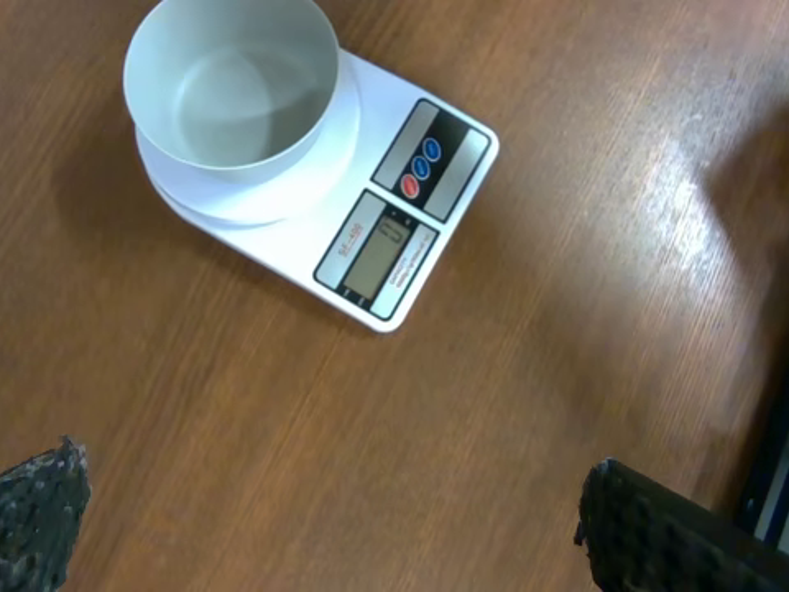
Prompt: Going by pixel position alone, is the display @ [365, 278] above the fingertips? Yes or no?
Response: yes

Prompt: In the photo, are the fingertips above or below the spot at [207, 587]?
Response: above

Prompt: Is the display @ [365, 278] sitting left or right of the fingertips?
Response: right

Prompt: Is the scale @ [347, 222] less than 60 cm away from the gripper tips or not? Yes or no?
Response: yes

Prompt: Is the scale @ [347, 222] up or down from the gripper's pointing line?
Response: down

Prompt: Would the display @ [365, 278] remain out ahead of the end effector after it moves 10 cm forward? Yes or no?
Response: yes

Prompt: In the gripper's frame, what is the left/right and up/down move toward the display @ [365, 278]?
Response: right by 1.5 cm, then down by 6.5 cm

